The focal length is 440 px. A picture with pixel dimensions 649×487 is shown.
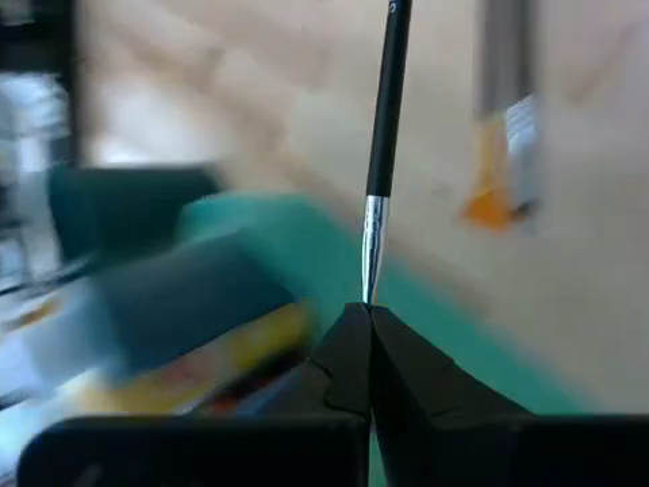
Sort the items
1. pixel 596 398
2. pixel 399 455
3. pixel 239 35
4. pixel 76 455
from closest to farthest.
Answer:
pixel 76 455, pixel 399 455, pixel 596 398, pixel 239 35

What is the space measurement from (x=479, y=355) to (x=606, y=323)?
0.060 meters

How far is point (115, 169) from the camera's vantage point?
273mm

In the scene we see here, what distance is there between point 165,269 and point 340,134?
4.64 inches

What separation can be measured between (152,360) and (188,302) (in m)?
0.028

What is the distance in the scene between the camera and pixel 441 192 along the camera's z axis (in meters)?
0.211

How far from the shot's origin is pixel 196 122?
13.09 inches

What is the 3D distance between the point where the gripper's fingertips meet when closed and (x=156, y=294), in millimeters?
114

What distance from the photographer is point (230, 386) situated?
0.250 meters

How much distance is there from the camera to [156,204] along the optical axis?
0.911 ft

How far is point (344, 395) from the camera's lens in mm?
63

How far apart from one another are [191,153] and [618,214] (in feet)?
0.949

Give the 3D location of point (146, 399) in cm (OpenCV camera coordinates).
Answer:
(-8.6, 7.5, 20.9)

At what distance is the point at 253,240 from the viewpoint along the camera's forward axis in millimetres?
231

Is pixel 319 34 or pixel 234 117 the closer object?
pixel 319 34

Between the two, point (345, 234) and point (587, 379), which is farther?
point (345, 234)

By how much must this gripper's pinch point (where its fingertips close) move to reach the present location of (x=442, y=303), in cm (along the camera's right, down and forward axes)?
(5.0, 1.1, 11.5)

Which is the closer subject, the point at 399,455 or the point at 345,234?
the point at 399,455

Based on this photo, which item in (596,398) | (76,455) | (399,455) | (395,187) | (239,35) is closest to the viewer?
(76,455)

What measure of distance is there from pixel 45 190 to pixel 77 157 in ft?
0.773

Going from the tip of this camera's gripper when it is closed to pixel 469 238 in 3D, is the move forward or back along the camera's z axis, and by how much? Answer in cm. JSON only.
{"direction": "forward", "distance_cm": 9.7}

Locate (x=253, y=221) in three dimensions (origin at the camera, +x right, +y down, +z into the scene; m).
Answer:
(-0.038, -0.012, 0.233)

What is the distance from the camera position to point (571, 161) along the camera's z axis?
171 millimetres

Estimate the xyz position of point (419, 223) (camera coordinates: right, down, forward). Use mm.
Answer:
(49, -10, 223)

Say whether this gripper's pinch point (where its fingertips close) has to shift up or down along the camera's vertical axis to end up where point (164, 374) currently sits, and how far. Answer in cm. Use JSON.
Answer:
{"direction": "down", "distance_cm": 4.3}

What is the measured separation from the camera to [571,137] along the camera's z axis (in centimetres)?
16.9
